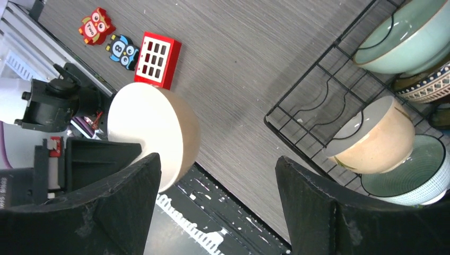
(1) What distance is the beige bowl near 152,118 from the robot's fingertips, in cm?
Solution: 15.0 cm.
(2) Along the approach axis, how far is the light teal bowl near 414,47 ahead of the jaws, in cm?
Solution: 15.1 cm.
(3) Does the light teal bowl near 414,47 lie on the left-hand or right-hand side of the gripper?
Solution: Right.
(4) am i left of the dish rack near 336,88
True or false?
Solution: True.
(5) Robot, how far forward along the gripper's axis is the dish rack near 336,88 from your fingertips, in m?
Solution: 0.215 m.
